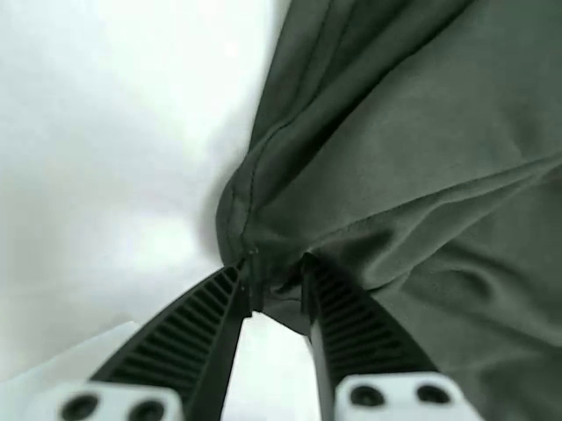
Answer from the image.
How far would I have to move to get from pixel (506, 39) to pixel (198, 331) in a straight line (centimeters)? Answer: 12.2
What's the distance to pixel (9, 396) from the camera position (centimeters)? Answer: 18.1
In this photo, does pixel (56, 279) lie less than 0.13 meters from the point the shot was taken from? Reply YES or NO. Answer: NO
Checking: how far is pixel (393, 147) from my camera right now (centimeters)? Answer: 12.5
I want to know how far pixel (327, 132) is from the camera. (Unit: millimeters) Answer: 131
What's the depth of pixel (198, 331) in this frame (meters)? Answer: 0.096
